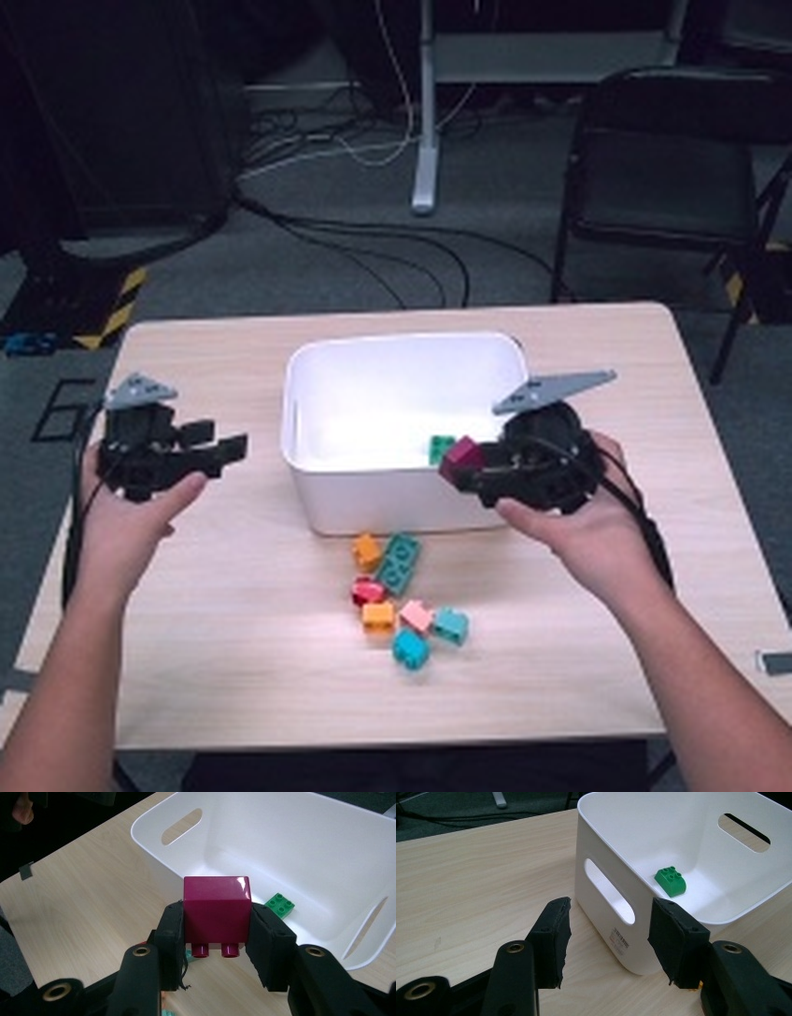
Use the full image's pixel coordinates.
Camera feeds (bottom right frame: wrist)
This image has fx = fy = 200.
What would you say the width of the green brick near (670, 881) is?
A: 0.072 meters B: 0.036 meters C: 0.018 meters D: 0.009 meters
-> B: 0.036 meters
How much length does the green brick near (670, 881) have?
A: 0.032 meters B: 0.055 meters
-> B: 0.055 meters
What's the depth to the green brick near (670, 881)?
A: 0.336 meters B: 0.696 meters C: 2.990 meters D: 1.443 meters
-> A: 0.336 meters
